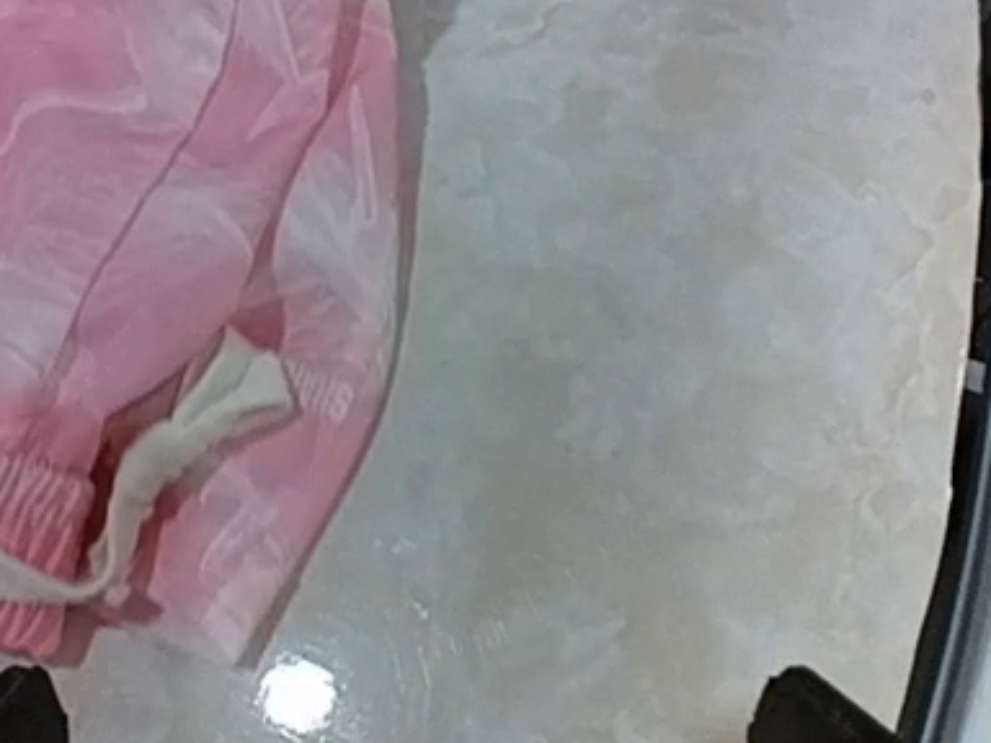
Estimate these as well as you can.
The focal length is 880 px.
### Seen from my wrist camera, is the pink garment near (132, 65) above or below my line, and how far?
Target offset 47 mm up.

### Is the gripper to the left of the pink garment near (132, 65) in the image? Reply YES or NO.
NO

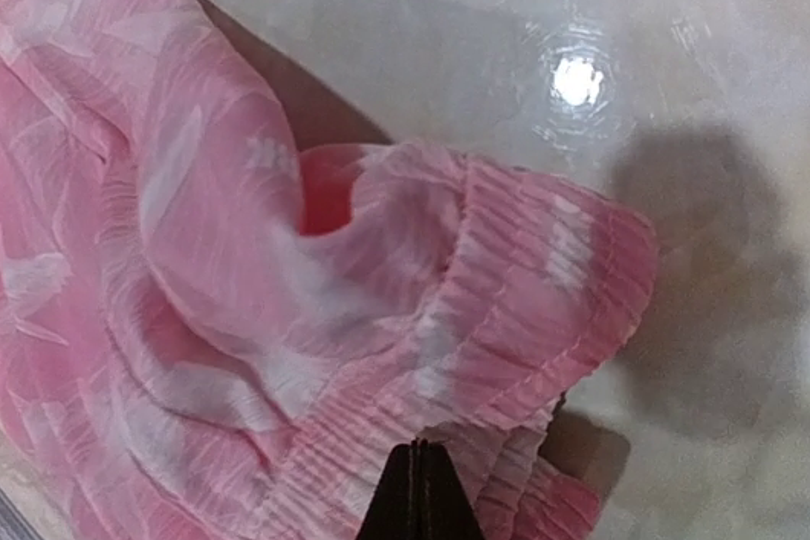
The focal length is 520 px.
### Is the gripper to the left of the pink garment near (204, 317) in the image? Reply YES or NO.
NO

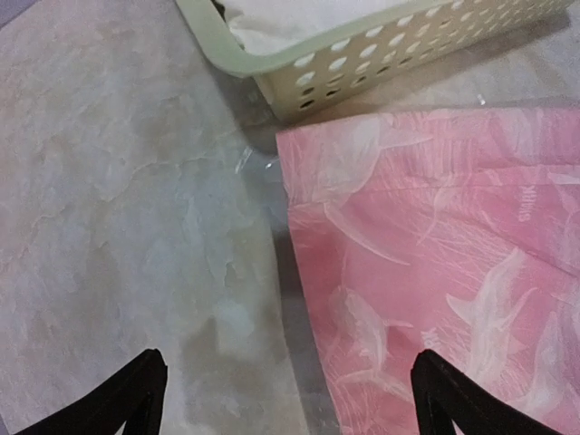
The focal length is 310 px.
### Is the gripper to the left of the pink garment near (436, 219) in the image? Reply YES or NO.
YES

